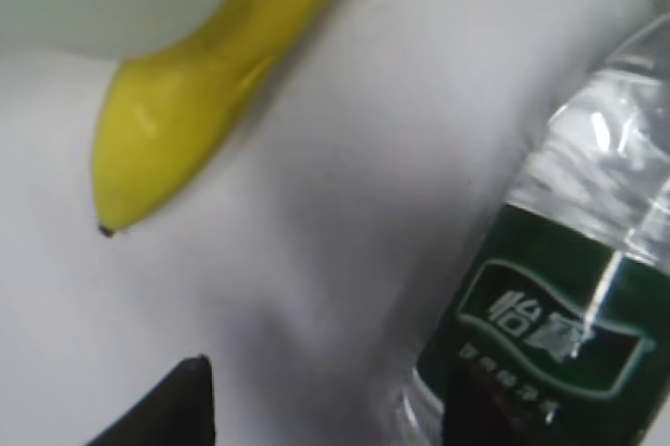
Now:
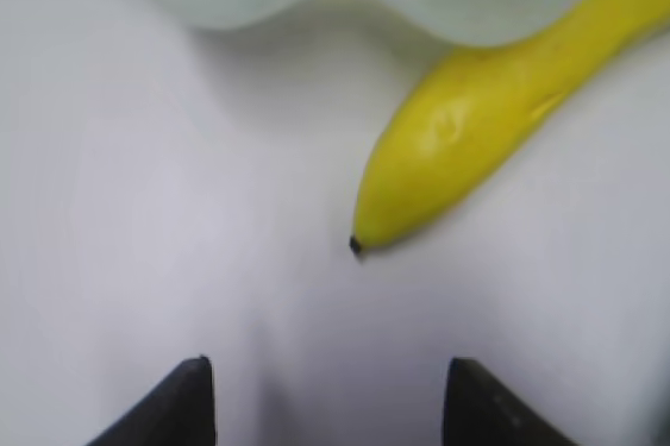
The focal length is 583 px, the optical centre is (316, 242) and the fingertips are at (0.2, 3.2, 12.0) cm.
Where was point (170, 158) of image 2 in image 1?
out of view
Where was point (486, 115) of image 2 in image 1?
[186, 100]
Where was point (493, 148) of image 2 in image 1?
[209, 124]
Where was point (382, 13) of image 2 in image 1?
out of view
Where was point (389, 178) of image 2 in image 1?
[108, 177]
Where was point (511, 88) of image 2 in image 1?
[202, 72]
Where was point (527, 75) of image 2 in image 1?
[218, 55]
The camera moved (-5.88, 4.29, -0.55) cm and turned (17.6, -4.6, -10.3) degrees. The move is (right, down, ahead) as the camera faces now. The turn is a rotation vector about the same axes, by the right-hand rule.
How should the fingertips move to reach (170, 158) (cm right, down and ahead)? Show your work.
In image 1: out of view, so can't triangulate
Estimated depth ~ 18.5 cm
Right of the camera = (x - centre x) * depth / focal length = (170 - 316) * 18.5 / 583 = -4.6 cm
Down from the camera = (y - centre y) * depth / focal length = (158 - 242) * 18.5 / 583 = -2.7 cm
Offset = (right, down, depth) - fingertips = (-4.6, -2.7, 18.5) - (0.2, 3.2, 12.0) = (-4.8, -5.9, 6.5) cm
Would the fingertips close on that exact spot? no
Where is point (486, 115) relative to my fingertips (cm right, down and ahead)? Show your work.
In image 1: (186, 100)
Lens distortion: small
With the camera's turn undone = (186, 100) rotated by (-17.6, 4.6, 10.3) degrees = (248, 266)
Parallax in x = 248 - 486 = -238 px
Pixels from centre = 248 - 316 = -68 px
Depth = (focal length * move right - pixels from centre * move ahead) / parallax = (583 * (-5.88) - (-68) * (-0.55)) / (-238) = (-3428.04 - 37.4) / (-238) = -3465.44 / (-238) = 14.6 cm
Right of the camera = (x - centre x) * depth / focal length = (486 - 316) * 14.6 / 583 = 4.3 cm
Down from the camera = (y - centre y) * depth / focal length = (115 - 242) * 14.6 / 583 = -3.2 cm
Offset = (right, down, depth) - fingertips = (4.3, -3.2, 14.6) - (0.2, 3.2, 12.0) = (4.1, -6.4, 2.6) cm
Would the fingertips close on that exact spot? no
